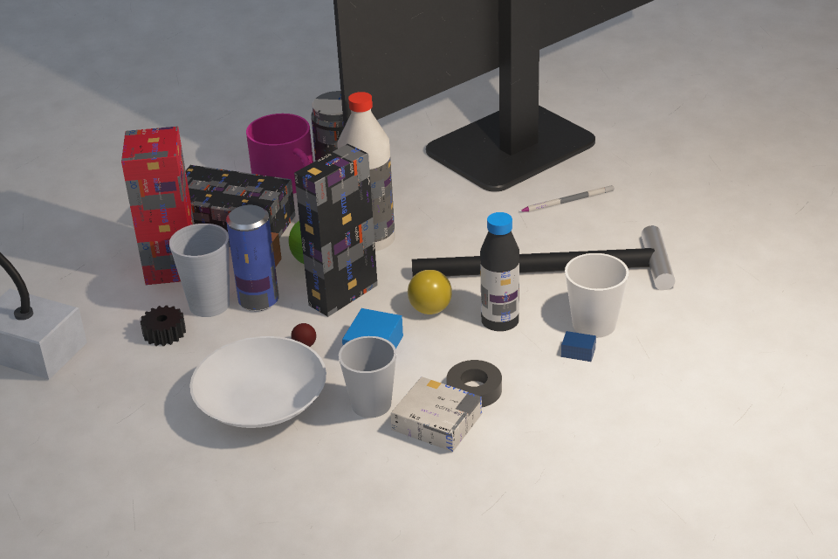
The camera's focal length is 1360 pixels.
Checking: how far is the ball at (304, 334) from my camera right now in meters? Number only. 1.66
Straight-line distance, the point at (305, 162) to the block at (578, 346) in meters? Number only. 0.51
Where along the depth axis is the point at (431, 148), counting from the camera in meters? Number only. 2.04
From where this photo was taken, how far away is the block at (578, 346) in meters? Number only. 1.63
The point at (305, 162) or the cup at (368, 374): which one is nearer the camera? cup at (368, 374)
